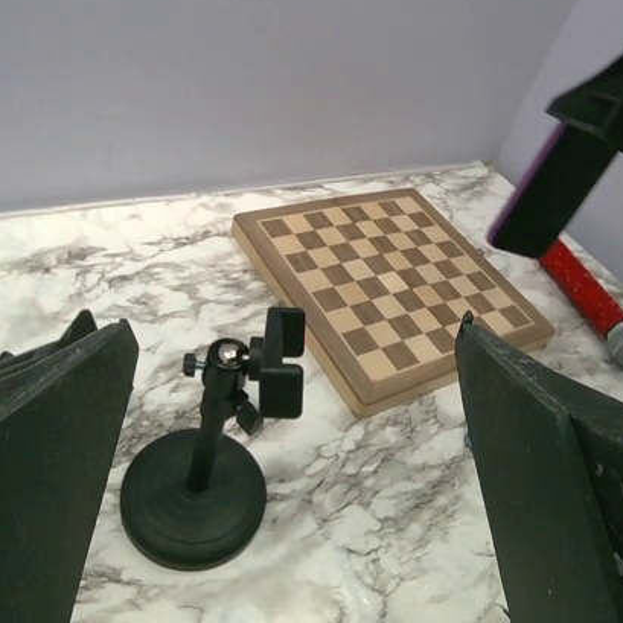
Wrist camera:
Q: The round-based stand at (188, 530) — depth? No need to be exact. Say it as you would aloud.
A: Forty-four centimetres.
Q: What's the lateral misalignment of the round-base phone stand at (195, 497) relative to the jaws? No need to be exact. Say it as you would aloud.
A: Nine centimetres to the left.
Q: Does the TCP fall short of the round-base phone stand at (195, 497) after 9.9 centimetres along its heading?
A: No.
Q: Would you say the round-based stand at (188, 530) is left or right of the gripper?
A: Left.
